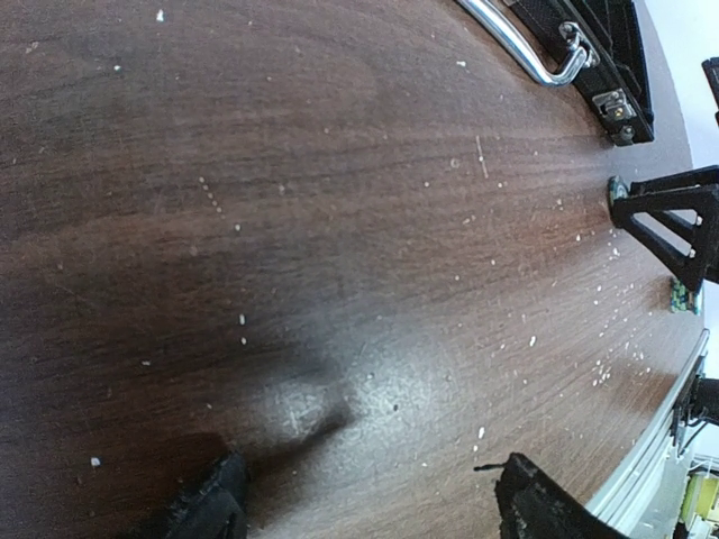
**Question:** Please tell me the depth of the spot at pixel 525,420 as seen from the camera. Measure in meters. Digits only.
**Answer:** 0.166

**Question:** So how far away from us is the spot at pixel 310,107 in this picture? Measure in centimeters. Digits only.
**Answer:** 10.8

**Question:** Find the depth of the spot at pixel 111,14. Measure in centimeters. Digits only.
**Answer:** 7.3

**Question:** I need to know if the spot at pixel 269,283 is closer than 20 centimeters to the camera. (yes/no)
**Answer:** yes

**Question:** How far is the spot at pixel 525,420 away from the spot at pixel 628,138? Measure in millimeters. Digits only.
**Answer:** 212

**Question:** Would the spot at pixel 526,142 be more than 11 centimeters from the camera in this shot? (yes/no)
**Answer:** yes

